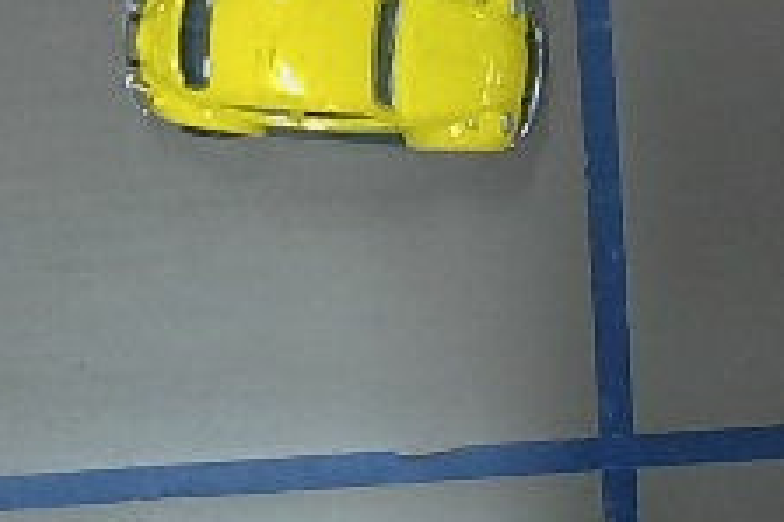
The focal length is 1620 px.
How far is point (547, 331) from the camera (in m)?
0.467
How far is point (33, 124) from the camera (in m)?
0.457
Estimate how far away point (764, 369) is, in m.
0.469
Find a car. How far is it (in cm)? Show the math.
Pixel: (239, 43)
Edge pixels: (123, 37), (545, 67)
Size in pixels = sqrt((545 - 123)^2 + (67 - 37)^2) = 423 px
Physical size ≈ 11.6 cm
Depth = focal length * physical size / size in pixels = 1620 * 11.6 / 423 = 44.4 cm
